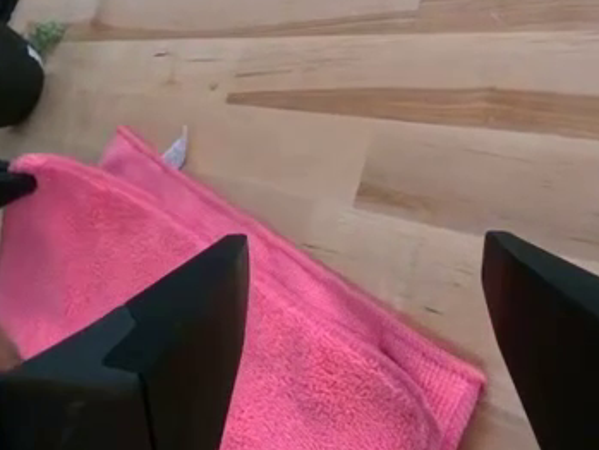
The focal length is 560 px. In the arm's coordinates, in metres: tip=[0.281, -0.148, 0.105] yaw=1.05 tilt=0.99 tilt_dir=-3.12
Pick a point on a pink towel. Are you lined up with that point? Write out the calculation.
Pink towel: at (352, 394)
Spot straight below the gripper: (556, 329)
Error right in the picture ≈ -0.084 m
Error up in the picture ≈ -0.018 m
Picture right, in the arm's axes = (cos(yaw), sin(yaw)) = (cos(1.05), sin(1.05)) = (0.498, 0.867)
Picture up, in the arm's axes = (-sin(yaw), cos(yaw)) = (-0.867, 0.498)
Move = error right × picture right + error up × picture up = -0.084 × (0.498, 0.867) + (-0.018) × (-0.867, 0.498) = (-0.026, -0.082) m
New position = tip + move = (0.281, -0.148) + (-0.026, -0.082) = (0.255, -0.230) m
Distance to move = √((-0.026)² + (-0.082)²) = 0.086 m
Lined up (within 0.02 m)? 0.086 ≥ 0.02, so no
